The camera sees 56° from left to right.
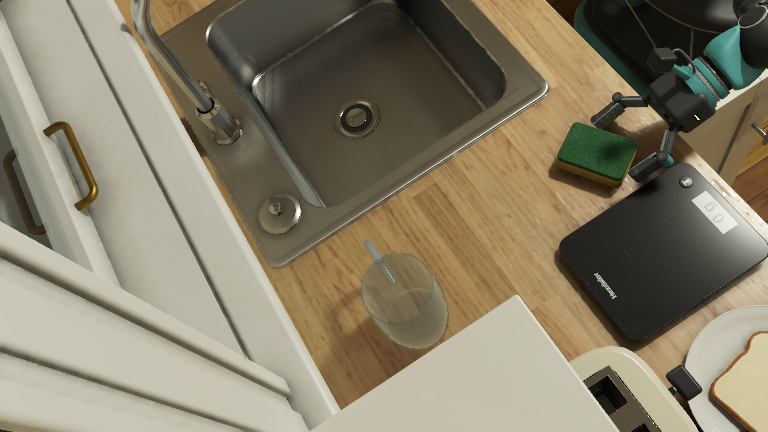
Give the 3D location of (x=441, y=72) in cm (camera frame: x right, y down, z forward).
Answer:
(10.8, -27.1, 135.9)

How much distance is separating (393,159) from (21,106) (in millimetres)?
636

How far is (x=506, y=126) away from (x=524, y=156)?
0.192 ft

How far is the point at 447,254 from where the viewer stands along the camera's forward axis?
3.381ft

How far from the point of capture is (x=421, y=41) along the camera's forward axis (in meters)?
1.40

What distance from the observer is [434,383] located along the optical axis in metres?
0.42

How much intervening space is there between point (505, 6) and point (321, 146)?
41.8 cm

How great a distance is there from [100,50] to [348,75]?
558 millimetres

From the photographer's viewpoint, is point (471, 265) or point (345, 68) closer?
point (471, 265)

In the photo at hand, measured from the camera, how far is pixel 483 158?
107.8 cm

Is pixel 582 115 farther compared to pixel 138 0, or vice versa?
pixel 582 115

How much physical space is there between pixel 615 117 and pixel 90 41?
725 mm

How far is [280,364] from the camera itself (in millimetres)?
713

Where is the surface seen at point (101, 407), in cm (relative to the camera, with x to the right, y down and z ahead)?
(-12.8, 8.7, 32.6)

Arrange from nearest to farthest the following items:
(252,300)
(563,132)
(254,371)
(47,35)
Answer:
(254,371), (252,300), (47,35), (563,132)

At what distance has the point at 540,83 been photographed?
3.619ft

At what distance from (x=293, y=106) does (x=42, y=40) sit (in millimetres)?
520

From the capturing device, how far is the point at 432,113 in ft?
4.36

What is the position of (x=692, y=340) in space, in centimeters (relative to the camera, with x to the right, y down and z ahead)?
(39.1, 15.8, 91.3)

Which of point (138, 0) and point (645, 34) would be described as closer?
point (138, 0)

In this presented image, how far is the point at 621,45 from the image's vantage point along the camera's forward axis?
1.94 m

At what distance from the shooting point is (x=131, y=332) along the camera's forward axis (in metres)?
0.43

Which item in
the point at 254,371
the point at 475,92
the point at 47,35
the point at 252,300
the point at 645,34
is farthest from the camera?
the point at 645,34
